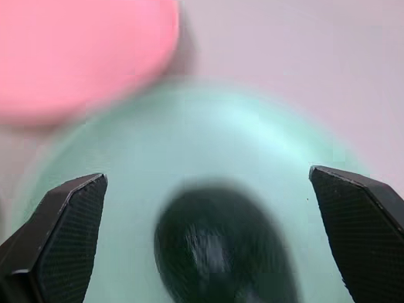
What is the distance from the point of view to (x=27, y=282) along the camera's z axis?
5.4 cm

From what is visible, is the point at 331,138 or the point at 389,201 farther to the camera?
the point at 331,138

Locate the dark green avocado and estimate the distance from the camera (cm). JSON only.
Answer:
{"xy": [227, 266], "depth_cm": 12.4}

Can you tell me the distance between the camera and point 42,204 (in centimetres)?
6.9

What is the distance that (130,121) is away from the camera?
0.185 m

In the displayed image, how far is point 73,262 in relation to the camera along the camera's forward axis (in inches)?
2.74

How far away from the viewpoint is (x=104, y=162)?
6.67 inches

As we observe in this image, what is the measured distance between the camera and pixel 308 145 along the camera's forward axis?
0.675ft

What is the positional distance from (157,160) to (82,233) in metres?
0.104

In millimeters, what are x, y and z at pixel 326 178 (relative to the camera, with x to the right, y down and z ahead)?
(38, 8, 95)

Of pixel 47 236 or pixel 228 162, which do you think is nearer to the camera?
pixel 47 236

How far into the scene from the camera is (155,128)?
0.617ft

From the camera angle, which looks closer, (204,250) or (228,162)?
(204,250)

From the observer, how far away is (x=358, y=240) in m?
0.078

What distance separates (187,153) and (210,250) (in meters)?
0.073

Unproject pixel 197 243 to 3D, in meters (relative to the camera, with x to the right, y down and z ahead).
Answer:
(-0.002, 0.040, 0.131)
